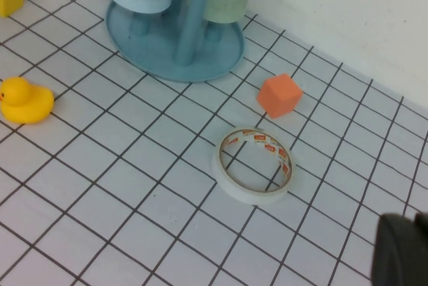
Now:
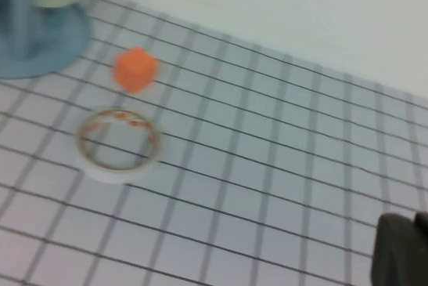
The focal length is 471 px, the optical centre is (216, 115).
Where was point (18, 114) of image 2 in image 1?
[169, 114]
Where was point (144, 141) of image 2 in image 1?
[276, 168]
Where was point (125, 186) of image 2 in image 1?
[253, 207]
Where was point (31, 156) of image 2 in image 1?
[176, 155]
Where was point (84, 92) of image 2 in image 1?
[229, 106]
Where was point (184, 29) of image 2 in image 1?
[331, 66]
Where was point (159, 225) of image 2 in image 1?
[280, 256]
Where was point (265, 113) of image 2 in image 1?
[401, 169]
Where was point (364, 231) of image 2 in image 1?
out of view
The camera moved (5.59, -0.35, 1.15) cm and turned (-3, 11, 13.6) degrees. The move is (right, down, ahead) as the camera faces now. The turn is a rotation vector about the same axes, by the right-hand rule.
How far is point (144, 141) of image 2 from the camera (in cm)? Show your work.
Match in image 1: (276, 168)
Lens distortion: small
Without the rotation = (276, 168) rotated by (3, -11, -13.6) degrees = (194, 138)
Shift in x = 194 - 144 = 50 px
Pixels from centre = 194 - 216 = -22 px
Depth = (focal length * move right - pixels from centre * move ahead) / shift = (471 * 5.59 - (-22) * 1.15) / 50 = (2632.89 - (-25.3)) / 50 = 2658.19 / 50 = 53.2 cm
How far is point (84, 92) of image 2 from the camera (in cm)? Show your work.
Match in image 1: (229, 106)
Lens distortion: small
Without the rotation = (229, 106) rotated by (3, -11, -13.6) degrees = (133, 89)
Shift in x = 133 - 84 = 49 px
Pixels from centre = 133 - 216 = -83 px
Depth = (focal length * move right - pixels from centre * move ahead) / shift = (471 * 5.59 - (-83) * 1.15) / 49 = (2632.89 - (-95.45)) / 49 = 2728.34 / 49 = 55.7 cm
